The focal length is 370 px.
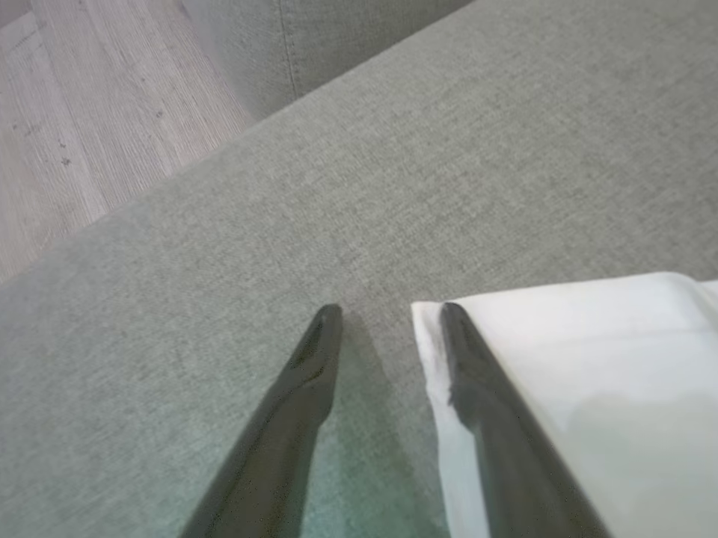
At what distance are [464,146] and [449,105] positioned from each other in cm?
1.5

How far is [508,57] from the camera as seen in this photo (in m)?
0.132

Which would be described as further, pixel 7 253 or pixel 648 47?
pixel 7 253

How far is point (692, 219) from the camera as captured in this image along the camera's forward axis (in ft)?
0.329

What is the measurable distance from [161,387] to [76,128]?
2.104 feet

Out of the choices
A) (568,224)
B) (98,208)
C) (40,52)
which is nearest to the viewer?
(568,224)

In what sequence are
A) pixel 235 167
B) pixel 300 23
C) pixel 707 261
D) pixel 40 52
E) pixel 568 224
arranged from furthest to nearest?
pixel 40 52 → pixel 300 23 → pixel 235 167 → pixel 568 224 → pixel 707 261

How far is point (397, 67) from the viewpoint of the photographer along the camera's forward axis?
0.140 meters

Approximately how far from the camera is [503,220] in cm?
13.6

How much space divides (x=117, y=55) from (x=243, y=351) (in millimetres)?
702

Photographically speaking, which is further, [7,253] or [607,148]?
[7,253]

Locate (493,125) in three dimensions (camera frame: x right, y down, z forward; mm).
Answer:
(46, -49, 122)

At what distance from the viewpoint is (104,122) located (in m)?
0.592

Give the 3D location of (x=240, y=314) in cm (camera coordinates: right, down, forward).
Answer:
(-4.5, 1.8, 14.3)

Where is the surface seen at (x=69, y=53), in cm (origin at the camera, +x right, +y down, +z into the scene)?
(-47.9, -35.8, 63.2)

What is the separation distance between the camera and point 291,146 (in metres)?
0.166

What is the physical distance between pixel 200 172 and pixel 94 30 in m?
0.690

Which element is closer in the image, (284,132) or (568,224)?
(568,224)

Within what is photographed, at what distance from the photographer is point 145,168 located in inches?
22.14

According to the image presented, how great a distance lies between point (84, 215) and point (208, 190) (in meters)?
0.512

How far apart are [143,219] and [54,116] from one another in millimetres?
625

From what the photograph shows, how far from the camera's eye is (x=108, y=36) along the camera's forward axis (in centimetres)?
62.9

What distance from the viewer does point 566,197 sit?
0.110 m
